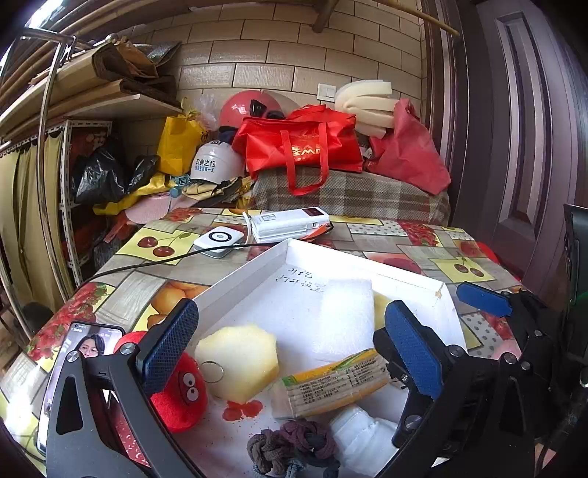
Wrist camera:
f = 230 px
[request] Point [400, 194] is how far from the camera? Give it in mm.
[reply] Close to 691 mm.
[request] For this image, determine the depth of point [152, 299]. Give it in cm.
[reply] I'd say 22.4 cm.
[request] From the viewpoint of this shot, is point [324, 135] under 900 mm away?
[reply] yes
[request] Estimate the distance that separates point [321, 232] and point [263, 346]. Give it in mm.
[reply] ~307 mm
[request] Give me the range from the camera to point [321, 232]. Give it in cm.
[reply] 44.1 cm from the camera.
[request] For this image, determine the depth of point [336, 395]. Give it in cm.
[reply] Somewhere near 10.6 cm.
